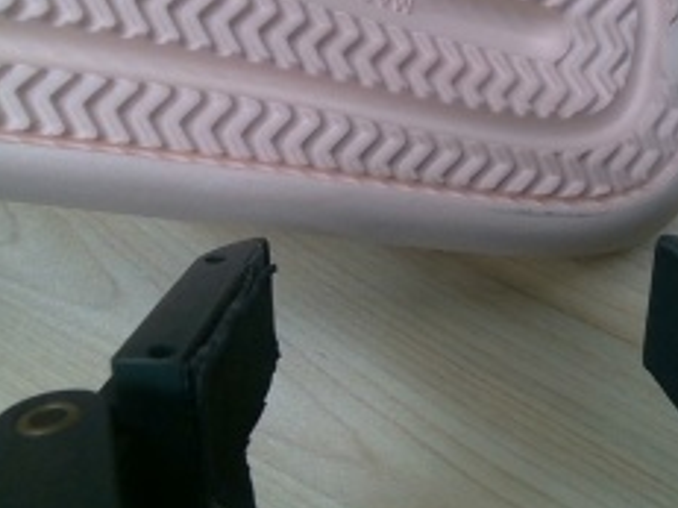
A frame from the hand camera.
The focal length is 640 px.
Has the point at x=218, y=433 got more than 2 inches of space between it and the camera? Write 1 for yes and 0 for no. Answer: 1
Can you tell how far the zigzag sole @ x=271, y=16 is from the camera? Roughly is fine. Answer: 5 inches
Is the point at x=4, y=295 further away from the camera than the point at x=168, y=118? Write 1 for yes and 0 for no. Answer: 1
please estimate depth for the point at x=203, y=22
Roughly is fine. Answer: 4 inches
So how far away from us is the point at x=418, y=180 in this picture? Roughly is fine. Answer: 5 inches
